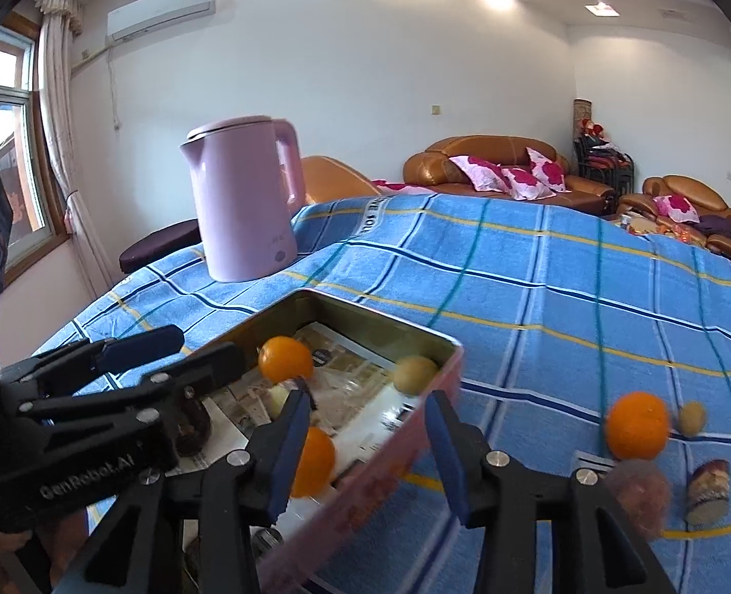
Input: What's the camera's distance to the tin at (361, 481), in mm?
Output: 111 mm
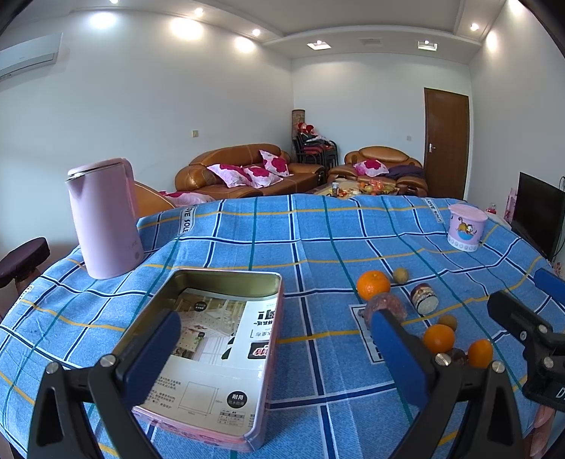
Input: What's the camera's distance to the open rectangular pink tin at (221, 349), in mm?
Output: 218 mm
